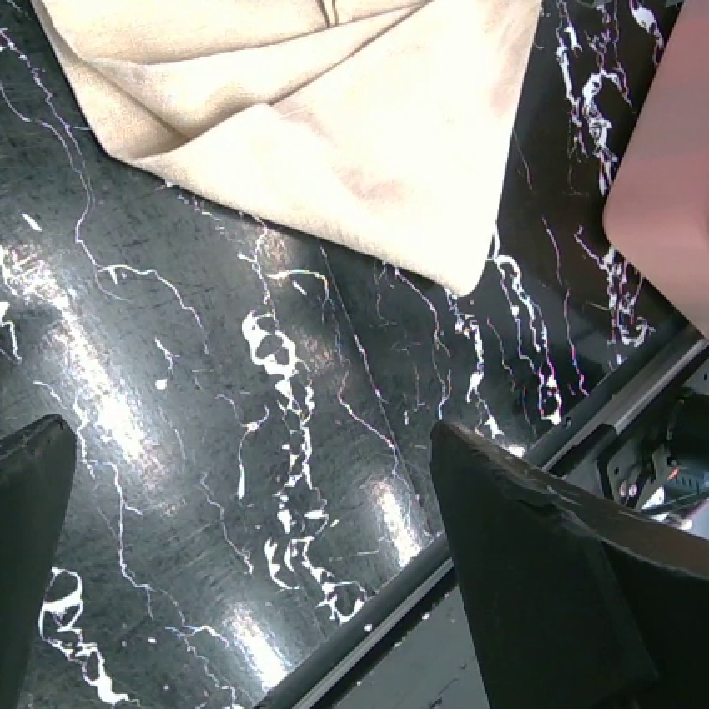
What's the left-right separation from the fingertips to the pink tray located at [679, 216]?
right by 272 millimeters
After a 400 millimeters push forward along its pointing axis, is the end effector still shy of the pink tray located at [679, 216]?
no
